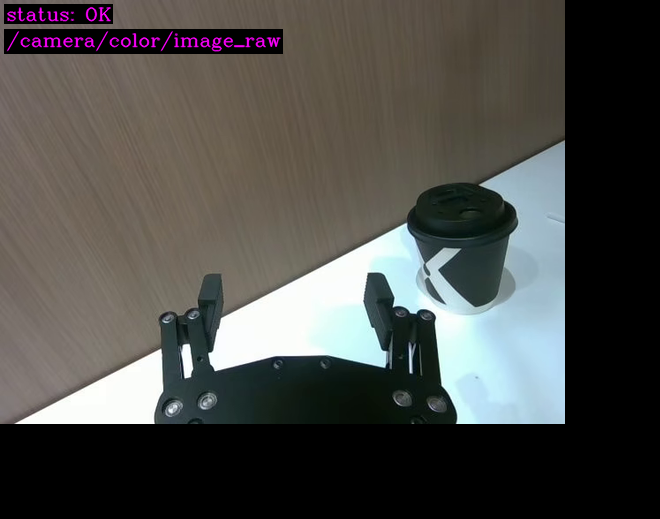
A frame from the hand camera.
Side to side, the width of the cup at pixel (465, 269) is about 8.3 cm.
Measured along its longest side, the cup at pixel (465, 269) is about 12.3 cm.
